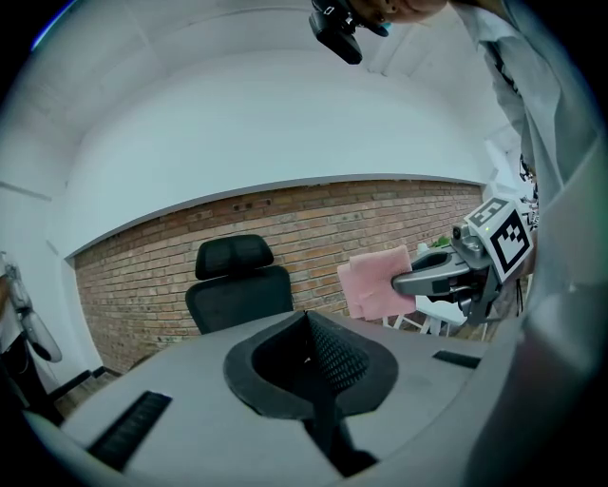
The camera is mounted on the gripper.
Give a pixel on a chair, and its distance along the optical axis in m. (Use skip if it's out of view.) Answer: column 238, row 286, 0.682 metres
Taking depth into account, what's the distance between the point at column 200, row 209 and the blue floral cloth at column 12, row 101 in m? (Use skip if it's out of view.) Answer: skip
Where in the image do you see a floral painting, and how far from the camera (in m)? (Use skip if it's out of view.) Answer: skip
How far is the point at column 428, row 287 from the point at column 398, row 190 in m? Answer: 1.170 metres.
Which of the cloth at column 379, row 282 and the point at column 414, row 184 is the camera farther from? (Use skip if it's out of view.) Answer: The point at column 414, row 184.
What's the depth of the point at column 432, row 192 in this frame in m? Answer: 1.100 metres.
